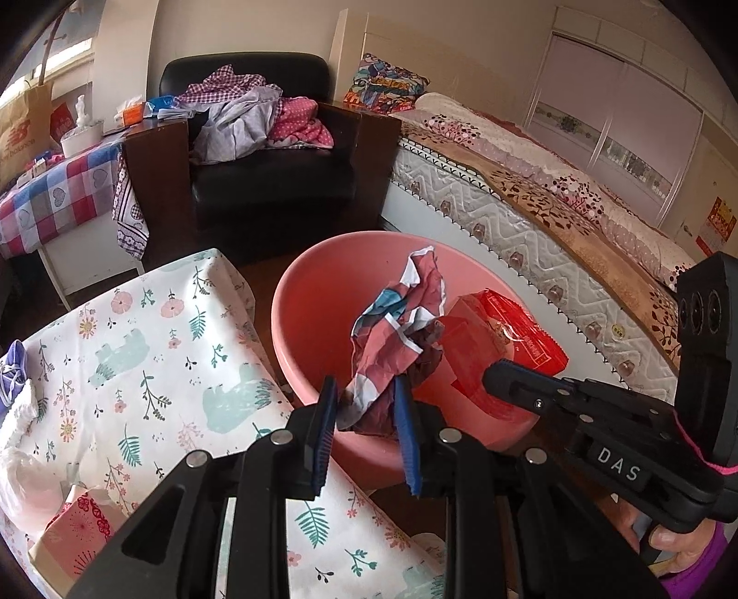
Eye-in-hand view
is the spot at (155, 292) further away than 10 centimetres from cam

yes

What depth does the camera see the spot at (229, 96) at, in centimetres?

About 77 centimetres.

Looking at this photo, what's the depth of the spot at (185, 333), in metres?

Roughly 0.19 metres from the viewpoint.

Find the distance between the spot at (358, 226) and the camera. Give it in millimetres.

Its depth is about 1117 millimetres.

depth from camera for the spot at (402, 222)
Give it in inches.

43 inches or so.

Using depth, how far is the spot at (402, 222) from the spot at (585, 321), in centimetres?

approx 77 centimetres

